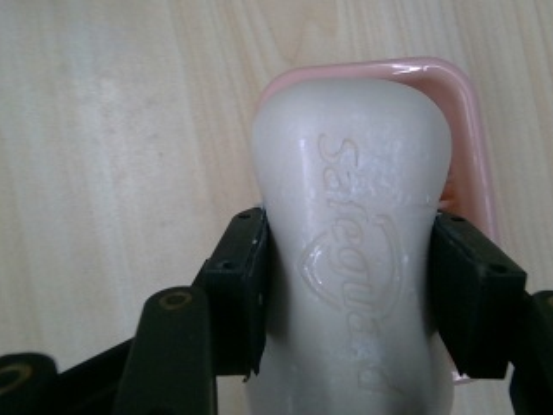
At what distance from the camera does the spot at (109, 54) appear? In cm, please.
17.5 cm
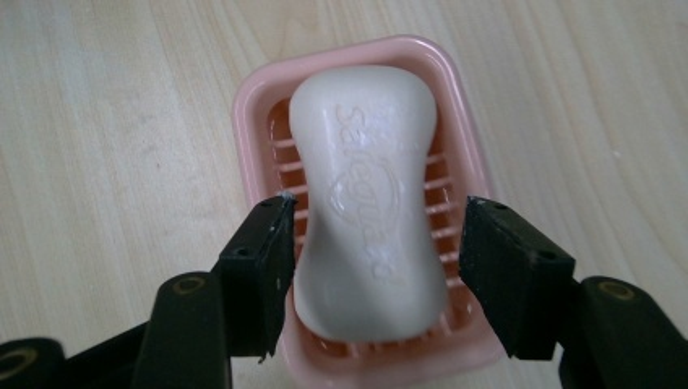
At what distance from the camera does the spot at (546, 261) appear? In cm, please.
6.6 cm
